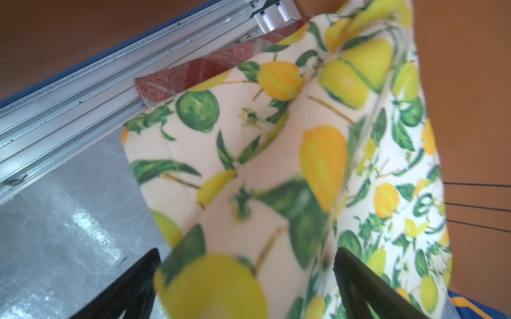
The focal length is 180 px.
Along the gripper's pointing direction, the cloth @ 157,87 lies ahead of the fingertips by 8 cm.
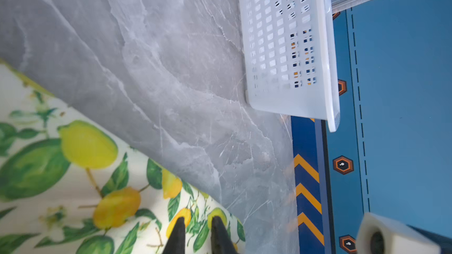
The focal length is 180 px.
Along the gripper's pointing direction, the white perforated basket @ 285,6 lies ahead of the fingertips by 18 cm.
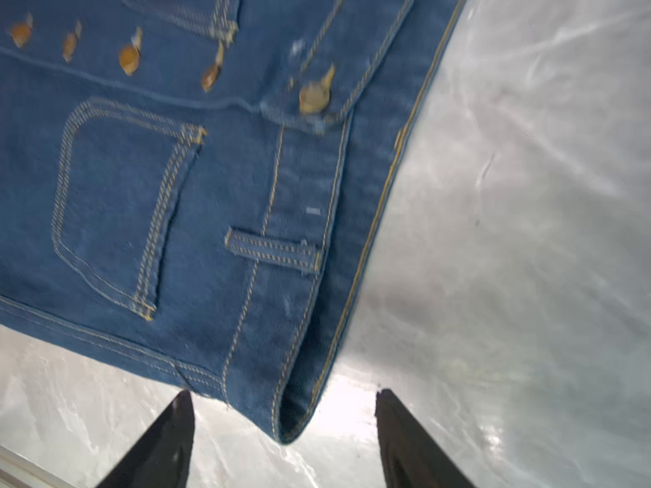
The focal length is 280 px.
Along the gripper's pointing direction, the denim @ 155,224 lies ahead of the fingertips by 11 cm.
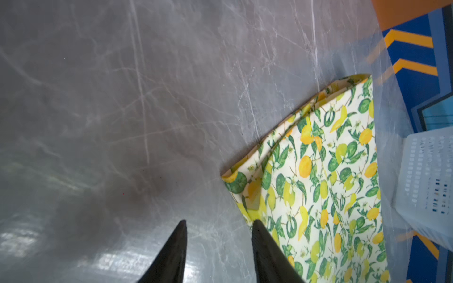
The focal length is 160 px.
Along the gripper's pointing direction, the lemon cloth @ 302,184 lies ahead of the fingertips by 8 cm.
